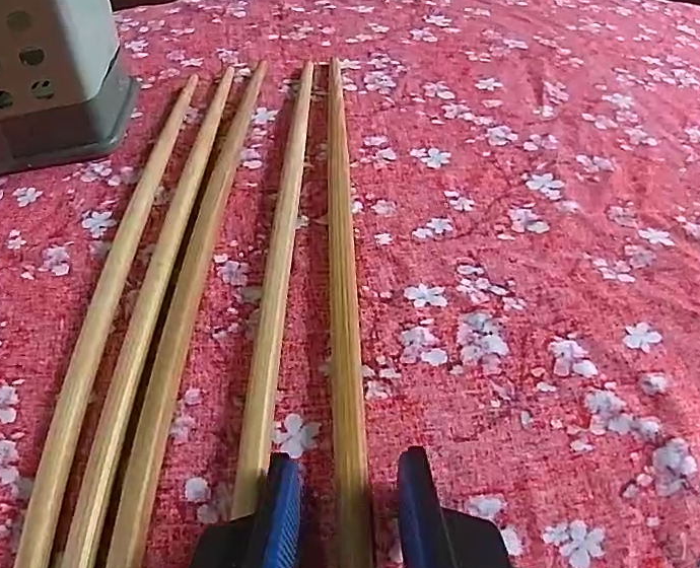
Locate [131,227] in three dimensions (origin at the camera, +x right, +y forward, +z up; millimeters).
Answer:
(-64, 177, 17)

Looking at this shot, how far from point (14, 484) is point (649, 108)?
256mm

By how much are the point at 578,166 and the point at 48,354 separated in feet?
0.576

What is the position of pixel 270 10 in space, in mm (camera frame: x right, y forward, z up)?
(-40, 295, 139)

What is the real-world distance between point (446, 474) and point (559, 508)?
2.6cm

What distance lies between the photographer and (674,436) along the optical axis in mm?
130

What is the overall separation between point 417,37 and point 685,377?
0.636ft

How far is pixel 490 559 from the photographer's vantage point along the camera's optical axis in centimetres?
8.5

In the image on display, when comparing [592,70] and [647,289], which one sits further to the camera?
[592,70]

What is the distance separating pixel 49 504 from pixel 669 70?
29.3cm

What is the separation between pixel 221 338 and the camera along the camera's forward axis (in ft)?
0.512

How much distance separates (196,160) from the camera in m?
0.198

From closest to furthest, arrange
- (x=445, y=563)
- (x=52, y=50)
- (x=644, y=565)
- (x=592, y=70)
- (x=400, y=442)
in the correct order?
(x=445, y=563)
(x=644, y=565)
(x=400, y=442)
(x=52, y=50)
(x=592, y=70)

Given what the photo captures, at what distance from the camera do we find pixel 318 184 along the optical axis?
19.8 cm

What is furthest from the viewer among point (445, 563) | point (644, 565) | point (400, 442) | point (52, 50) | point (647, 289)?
point (52, 50)

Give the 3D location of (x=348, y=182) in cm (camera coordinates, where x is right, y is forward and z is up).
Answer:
(0.0, 19.2, 3.1)

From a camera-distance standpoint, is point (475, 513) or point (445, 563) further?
point (475, 513)

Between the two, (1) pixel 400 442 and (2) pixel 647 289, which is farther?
(2) pixel 647 289

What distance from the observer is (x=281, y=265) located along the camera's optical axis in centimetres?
16.5

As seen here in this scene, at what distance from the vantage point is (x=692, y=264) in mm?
169

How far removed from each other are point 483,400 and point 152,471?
7.6cm

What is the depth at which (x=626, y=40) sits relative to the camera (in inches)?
10.76

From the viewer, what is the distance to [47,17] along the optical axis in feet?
0.571
